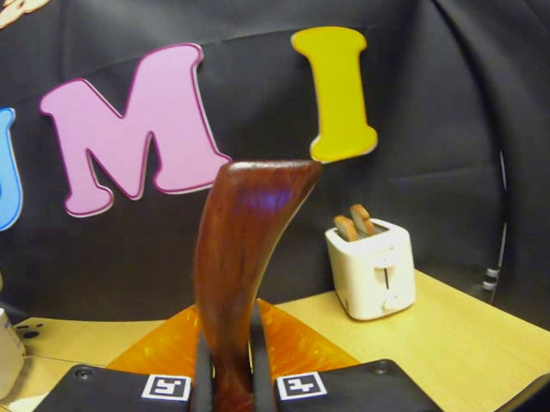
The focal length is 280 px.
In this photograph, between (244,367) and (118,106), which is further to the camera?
(118,106)

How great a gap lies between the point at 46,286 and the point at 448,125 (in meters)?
1.07

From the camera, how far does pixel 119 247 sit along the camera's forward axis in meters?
0.52

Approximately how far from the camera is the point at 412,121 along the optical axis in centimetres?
53.8

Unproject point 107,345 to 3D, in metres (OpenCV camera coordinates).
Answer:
(-0.357, 0.381, 0.479)

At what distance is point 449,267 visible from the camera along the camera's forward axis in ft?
2.01

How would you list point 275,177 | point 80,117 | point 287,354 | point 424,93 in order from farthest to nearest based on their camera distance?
point 424,93, point 80,117, point 287,354, point 275,177

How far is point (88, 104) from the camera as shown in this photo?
0.41 meters

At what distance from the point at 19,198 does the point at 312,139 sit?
2.157ft

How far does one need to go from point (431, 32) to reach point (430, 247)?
0.59 m

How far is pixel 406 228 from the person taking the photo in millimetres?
610

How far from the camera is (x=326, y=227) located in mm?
598

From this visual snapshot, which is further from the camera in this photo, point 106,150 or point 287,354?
point 106,150

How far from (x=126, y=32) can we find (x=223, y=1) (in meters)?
0.22

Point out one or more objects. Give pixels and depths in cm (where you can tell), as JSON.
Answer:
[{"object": "table", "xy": [471, 356]}, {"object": "dark wooden spoon", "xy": [242, 260], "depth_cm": 7.3}, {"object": "white toaster", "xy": [372, 268], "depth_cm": 42.8}]

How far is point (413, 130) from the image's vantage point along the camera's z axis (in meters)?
0.54

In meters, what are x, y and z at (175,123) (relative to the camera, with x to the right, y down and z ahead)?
(-0.179, -0.171, 0.461)

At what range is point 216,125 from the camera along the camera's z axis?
0.48m
